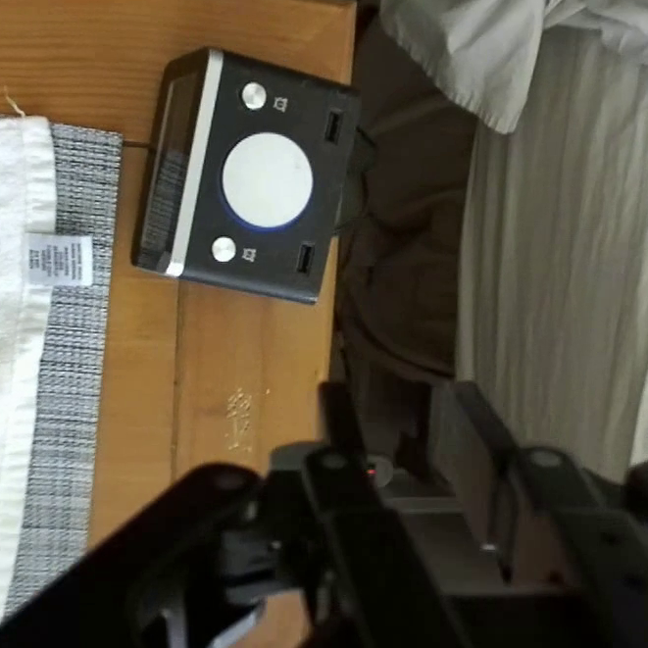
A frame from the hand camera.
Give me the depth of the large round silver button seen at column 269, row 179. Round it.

About 31 centimetres from the camera.

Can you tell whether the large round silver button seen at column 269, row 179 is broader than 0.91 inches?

Yes

